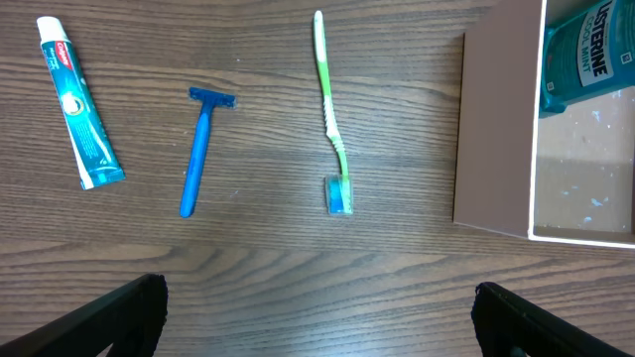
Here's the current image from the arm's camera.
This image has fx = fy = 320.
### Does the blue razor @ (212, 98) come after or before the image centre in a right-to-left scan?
after

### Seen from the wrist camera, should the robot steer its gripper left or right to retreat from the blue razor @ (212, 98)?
right

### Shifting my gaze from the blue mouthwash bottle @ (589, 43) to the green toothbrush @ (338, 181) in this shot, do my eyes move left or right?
left

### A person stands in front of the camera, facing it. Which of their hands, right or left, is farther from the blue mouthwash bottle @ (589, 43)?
right

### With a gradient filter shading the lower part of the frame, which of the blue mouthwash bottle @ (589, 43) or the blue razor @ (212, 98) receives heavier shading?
the blue razor

